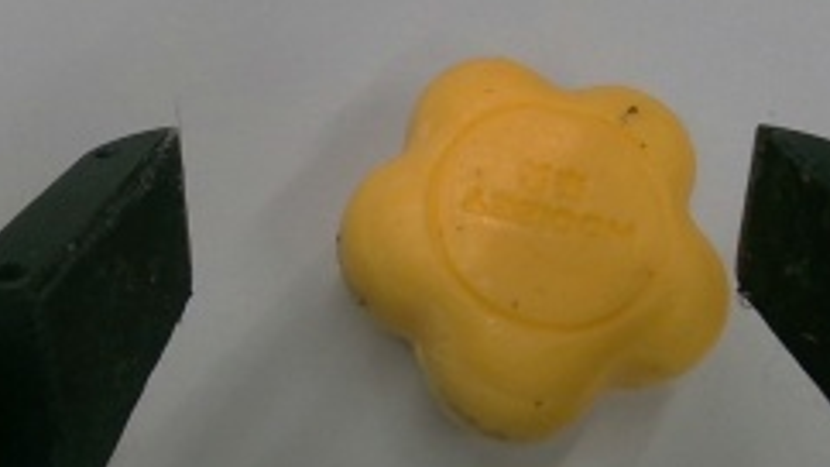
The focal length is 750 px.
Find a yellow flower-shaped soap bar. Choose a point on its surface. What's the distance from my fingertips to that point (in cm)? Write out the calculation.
Where the fingertips would meet: pixel (451, 177), depth ≈ 11.4 cm
Yellow flower-shaped soap bar: pixel (526, 255), depth ≈ 11.5 cm
Forward = object depth - fingertip depth = 11.5 - 11.4 = 0.1 cm
Right of the fingertips ≈ 1.2 cm
Down from the fingertips ≈ 1.2 cm
Distance = √(forward² + right² + down²) = √(0.1² + 1.2² + 1.2²) = 1.7 cm
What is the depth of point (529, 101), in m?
0.13
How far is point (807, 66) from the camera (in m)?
0.17
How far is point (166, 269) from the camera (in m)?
0.09
